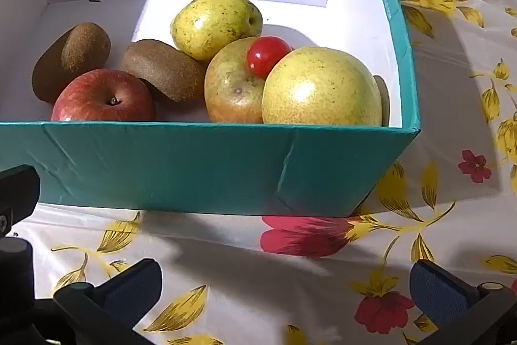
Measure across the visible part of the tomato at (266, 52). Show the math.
Real size ~ 2.4 cm
Edge pixels: (250, 70), (279, 38)
Apparent size = sqrt((279 - 250)**2 + (70 - 38)**2) = 43 px
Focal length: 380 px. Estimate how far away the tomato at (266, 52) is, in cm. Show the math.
Depth = focal length * real size / apparent size = 380 * 2.4 / 43 = 21.2 cm
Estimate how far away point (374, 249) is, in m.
0.24
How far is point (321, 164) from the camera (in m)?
0.17
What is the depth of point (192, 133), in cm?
14.2
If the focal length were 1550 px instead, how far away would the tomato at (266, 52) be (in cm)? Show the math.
Depth = focal length * real size / apparent size = 1550 * 2.4 / 43 = 86.5 cm
